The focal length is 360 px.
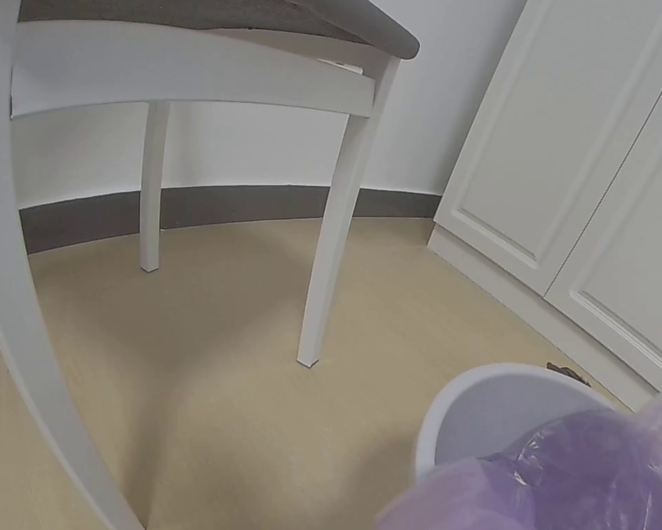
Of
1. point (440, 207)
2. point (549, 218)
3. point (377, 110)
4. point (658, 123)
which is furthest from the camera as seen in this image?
point (440, 207)

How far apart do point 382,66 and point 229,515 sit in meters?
0.477

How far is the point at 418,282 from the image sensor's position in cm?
86.8

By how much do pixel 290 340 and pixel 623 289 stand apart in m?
0.685

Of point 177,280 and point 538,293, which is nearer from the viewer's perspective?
point 177,280

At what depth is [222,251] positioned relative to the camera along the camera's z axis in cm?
80.2

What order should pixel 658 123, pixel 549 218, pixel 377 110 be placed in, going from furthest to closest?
1. pixel 549 218
2. pixel 658 123
3. pixel 377 110

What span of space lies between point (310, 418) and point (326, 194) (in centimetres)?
72.4

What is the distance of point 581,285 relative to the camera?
686 mm

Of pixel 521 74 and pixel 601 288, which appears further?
pixel 521 74

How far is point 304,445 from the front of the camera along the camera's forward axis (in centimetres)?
41.0

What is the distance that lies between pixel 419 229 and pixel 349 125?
0.861 m

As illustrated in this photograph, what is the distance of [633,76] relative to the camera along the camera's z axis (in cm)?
56.9

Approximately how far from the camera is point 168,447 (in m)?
0.378

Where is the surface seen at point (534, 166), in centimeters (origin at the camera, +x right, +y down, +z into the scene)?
(45.8, -25.9, 77.5)

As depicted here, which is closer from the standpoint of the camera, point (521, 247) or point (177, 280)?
point (177, 280)

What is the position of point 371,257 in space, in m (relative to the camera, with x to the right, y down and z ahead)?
(0.100, -0.021, 0.930)

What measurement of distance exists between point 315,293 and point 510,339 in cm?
50.1

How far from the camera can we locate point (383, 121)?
1.029 metres

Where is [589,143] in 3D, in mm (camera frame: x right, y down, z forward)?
(530, -302, 662)

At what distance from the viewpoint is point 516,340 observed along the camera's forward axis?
732 mm

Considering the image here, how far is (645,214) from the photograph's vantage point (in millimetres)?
566

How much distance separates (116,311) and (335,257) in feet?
1.230
